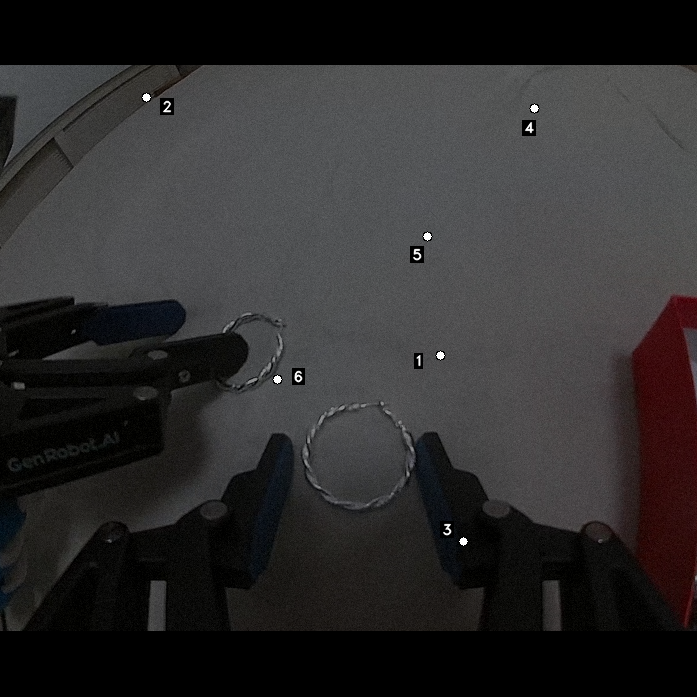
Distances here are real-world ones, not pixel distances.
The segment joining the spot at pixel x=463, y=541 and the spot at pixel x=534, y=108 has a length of 33.3 centimetres.
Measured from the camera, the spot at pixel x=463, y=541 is 6.9 centimetres away.
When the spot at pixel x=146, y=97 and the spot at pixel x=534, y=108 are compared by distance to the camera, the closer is the spot at pixel x=534, y=108.
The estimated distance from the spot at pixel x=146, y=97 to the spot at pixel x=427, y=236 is 186.4 centimetres.
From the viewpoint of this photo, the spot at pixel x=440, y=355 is 13.2 centimetres away.
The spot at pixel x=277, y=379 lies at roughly 14.2 centimetres from the camera.
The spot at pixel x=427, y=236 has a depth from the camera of 16.6 centimetres.
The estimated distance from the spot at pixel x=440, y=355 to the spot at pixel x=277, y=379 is 6.5 centimetres.
